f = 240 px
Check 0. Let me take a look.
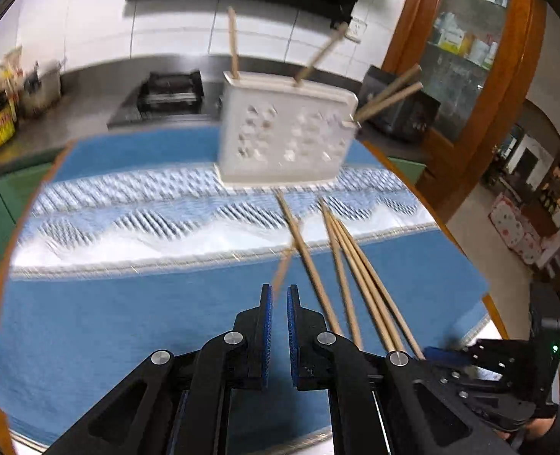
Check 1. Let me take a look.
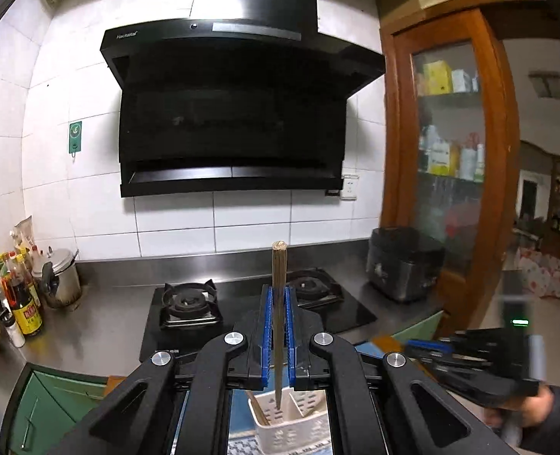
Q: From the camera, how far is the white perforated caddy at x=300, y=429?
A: 247 mm
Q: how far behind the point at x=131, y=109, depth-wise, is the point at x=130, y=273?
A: 203 mm
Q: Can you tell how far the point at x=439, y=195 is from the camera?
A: 887 mm
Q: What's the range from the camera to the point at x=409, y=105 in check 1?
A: 925 mm
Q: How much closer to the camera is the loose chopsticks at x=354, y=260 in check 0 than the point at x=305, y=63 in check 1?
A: 342 mm
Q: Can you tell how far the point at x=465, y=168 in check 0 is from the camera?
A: 706 mm
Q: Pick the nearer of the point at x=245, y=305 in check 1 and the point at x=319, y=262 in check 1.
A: The point at x=245, y=305 in check 1
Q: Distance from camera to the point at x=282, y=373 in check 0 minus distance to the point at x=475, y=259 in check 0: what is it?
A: -1570 mm
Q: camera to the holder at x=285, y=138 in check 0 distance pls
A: 280 mm
